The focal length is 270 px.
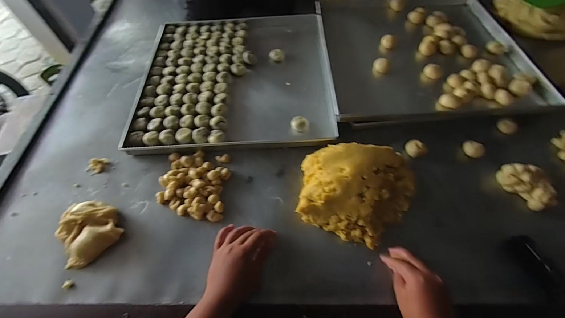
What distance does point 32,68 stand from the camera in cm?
203.4

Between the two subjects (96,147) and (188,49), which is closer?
(96,147)

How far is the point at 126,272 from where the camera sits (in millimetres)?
505

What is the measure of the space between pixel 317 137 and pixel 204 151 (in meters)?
0.270

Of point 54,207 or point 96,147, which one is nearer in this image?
point 54,207

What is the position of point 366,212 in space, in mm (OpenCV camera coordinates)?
(152, 98, 487)

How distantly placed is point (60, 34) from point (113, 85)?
121.1 cm

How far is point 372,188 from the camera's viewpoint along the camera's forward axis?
0.480m

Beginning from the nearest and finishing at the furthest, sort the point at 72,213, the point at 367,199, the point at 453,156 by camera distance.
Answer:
the point at 367,199, the point at 72,213, the point at 453,156

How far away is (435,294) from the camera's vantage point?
38.9cm

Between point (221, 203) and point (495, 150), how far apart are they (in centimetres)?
64.5

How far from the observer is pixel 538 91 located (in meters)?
0.647

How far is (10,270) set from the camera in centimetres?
51.6

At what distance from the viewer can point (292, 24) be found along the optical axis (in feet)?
2.863

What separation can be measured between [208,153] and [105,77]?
45.2 centimetres

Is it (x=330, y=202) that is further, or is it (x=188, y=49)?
(x=188, y=49)

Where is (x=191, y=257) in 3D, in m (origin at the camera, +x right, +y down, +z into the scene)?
(-0.174, 0.187, 0.512)

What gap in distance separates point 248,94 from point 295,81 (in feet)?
0.456

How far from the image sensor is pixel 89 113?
0.712 m

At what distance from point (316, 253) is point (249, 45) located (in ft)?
2.115

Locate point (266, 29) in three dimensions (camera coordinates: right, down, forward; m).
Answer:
(-0.051, -0.420, 0.875)

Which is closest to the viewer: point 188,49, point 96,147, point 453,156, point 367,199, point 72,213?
point 367,199

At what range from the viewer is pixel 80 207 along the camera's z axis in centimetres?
54.6
